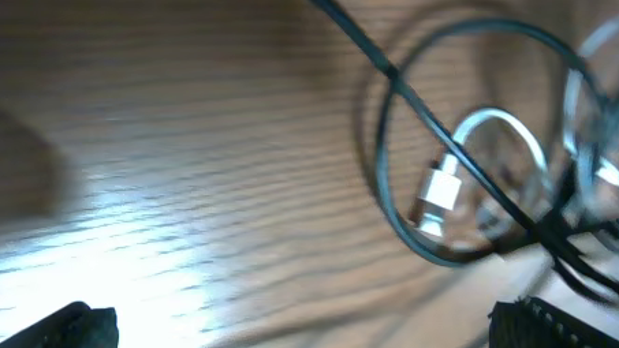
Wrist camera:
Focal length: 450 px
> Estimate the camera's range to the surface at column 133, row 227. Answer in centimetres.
12.5
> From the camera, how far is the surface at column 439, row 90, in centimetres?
17.6
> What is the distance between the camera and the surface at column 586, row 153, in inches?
9.6
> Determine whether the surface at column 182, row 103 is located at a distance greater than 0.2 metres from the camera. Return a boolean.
False
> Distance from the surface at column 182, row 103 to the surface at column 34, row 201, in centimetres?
4.5
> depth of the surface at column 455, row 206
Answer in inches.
7.9
